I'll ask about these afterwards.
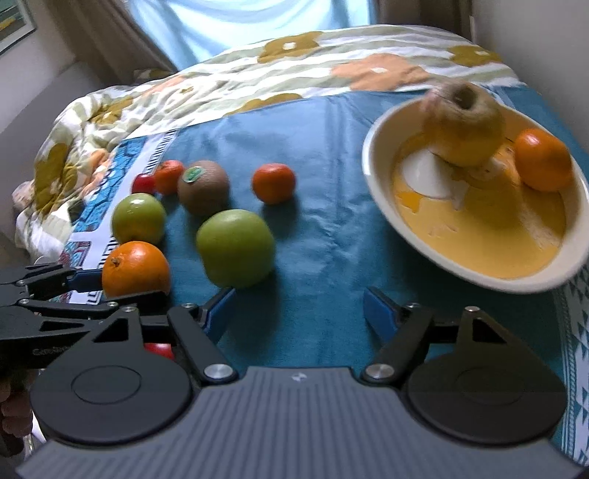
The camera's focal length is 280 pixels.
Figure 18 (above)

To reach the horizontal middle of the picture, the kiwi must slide right.
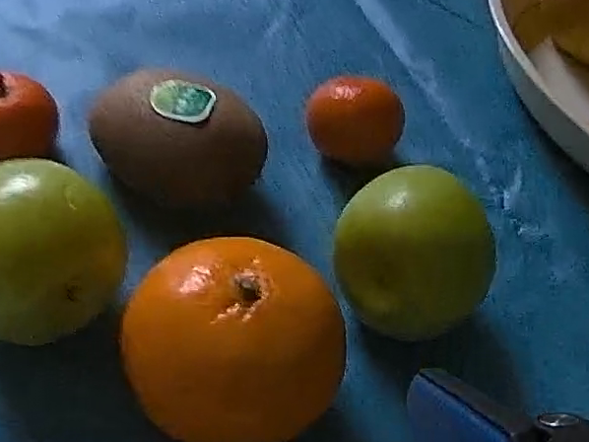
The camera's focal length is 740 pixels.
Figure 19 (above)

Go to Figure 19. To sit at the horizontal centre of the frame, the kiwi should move right.
